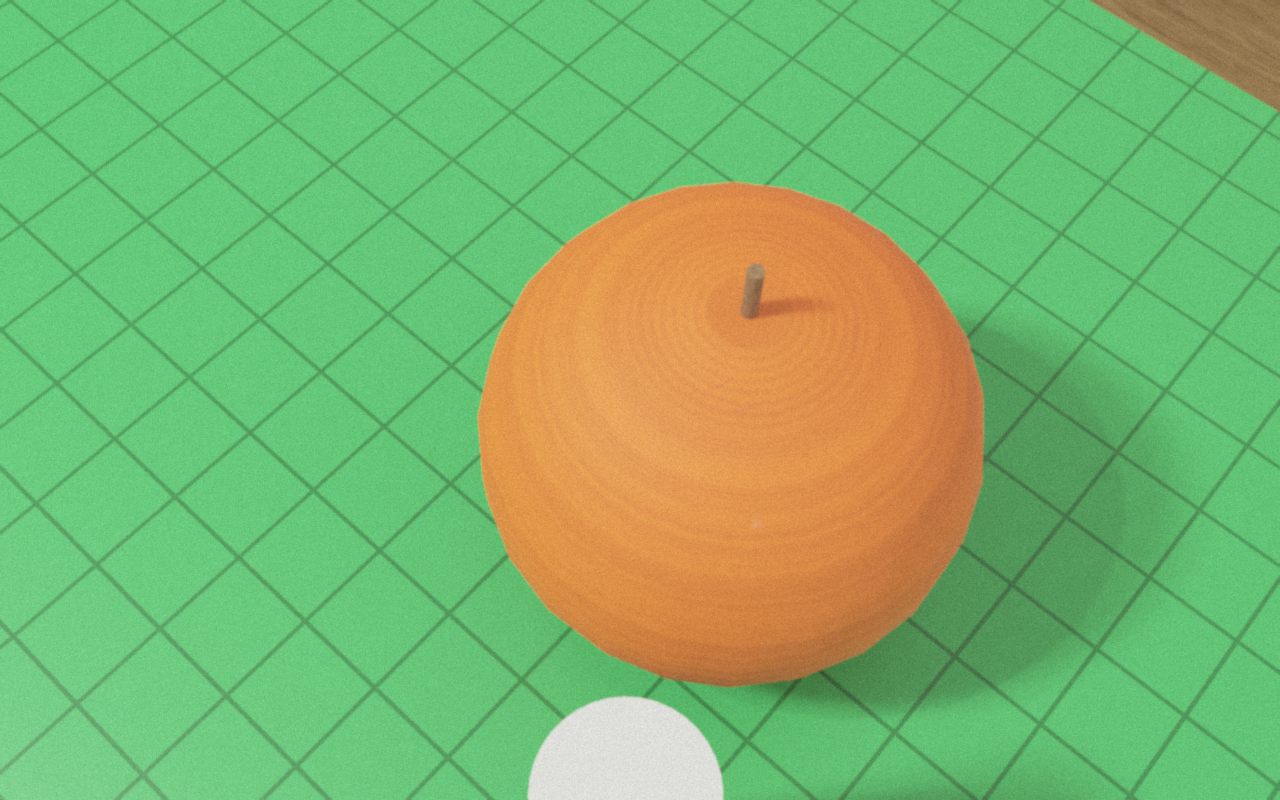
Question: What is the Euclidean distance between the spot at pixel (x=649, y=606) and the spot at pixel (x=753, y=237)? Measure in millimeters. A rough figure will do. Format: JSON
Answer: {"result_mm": 55}

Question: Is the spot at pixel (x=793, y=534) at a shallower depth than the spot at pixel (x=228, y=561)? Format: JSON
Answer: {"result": true}

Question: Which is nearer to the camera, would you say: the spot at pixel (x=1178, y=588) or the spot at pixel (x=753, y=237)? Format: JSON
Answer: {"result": "spot at pixel (x=753, y=237)"}

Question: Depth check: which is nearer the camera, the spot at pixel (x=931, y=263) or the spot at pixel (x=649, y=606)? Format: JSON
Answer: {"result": "spot at pixel (x=649, y=606)"}

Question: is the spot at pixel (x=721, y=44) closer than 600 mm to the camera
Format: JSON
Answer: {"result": true}

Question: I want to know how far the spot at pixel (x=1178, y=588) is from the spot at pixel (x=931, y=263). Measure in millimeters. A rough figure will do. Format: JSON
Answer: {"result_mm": 82}

